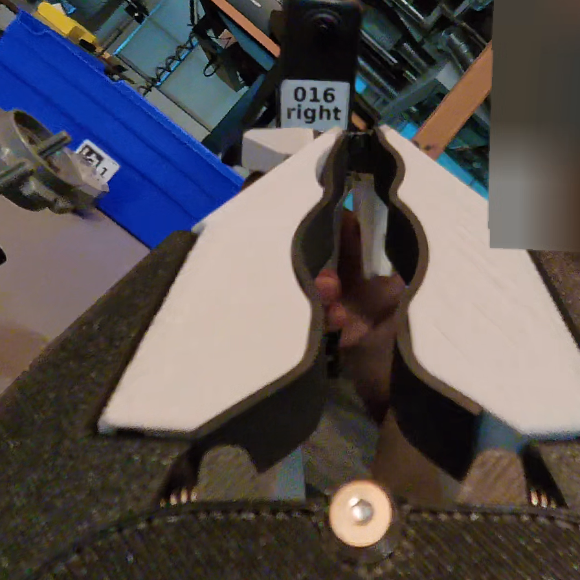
### Which one's nearer, the point at column 530, row 410 or the point at column 340, row 32?
point at column 530, row 410

### How much is the distance from the point at column 530, row 410 to the point at column 340, row 32, in cm? Number only.
25.5

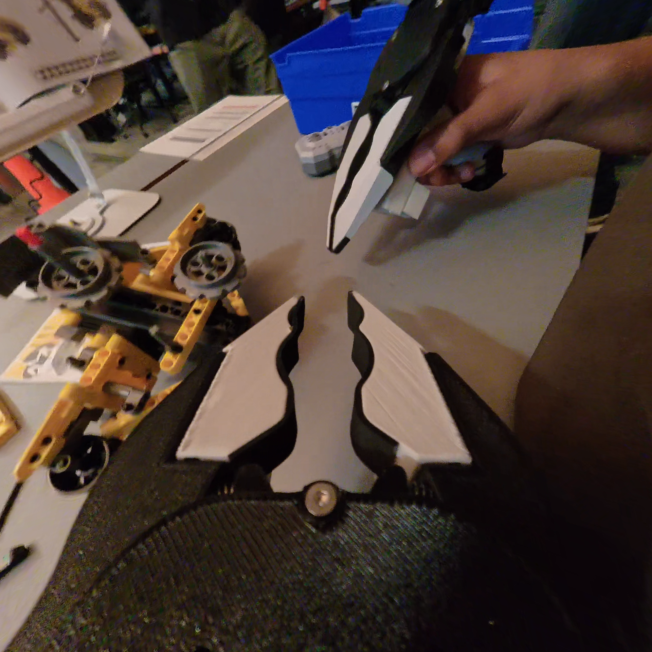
### Which one's nearer, the point at column 103, row 32 or the point at column 215, row 252?
point at column 215, row 252

### How much is the distance from the point at column 113, row 444 to the point at column 339, row 287, in cm? Number only.
19.3

